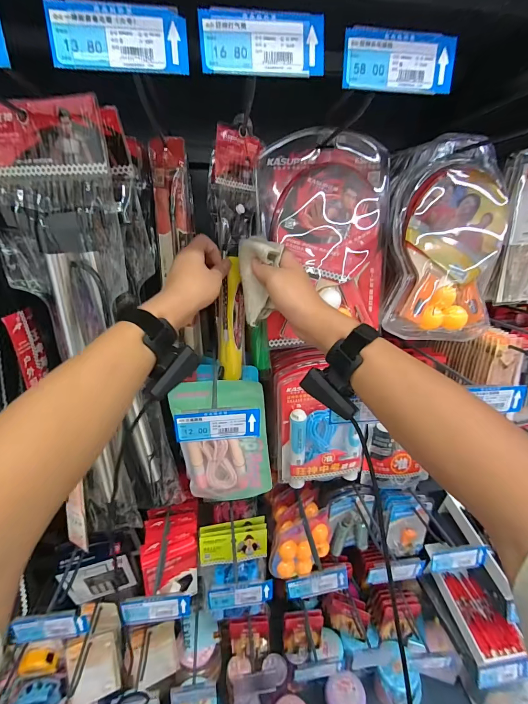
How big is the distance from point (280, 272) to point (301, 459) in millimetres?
366

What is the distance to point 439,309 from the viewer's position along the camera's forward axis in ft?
1.610

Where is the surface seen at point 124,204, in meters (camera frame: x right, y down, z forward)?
(-0.185, -0.195, 0.423)

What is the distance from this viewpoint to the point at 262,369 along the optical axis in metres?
0.572

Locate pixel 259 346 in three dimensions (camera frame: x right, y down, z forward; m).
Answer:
(-0.007, -0.010, 0.552)

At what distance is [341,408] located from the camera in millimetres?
346

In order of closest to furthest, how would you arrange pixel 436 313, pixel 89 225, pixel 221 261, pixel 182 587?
pixel 89 225 → pixel 221 261 → pixel 436 313 → pixel 182 587

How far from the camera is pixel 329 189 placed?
0.448 meters

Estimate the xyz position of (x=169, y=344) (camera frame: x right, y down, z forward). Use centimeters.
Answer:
(-10.0, -0.8, 33.7)

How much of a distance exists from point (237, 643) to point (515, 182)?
105.5cm

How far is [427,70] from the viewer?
28.0 cm

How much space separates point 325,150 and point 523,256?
14.84 inches

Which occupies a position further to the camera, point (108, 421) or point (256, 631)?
point (256, 631)

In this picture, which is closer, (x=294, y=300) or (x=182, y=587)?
(x=294, y=300)

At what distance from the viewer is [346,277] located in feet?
1.595

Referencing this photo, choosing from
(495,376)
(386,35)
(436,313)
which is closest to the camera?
(386,35)

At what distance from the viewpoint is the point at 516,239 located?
52.8 cm

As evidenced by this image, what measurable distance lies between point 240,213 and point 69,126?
0.672 ft

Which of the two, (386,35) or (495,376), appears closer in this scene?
(386,35)

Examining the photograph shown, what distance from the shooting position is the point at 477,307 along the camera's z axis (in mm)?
512

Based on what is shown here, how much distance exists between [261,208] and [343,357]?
0.273 m

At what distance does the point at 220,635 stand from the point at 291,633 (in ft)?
0.594

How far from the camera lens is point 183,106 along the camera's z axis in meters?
0.495
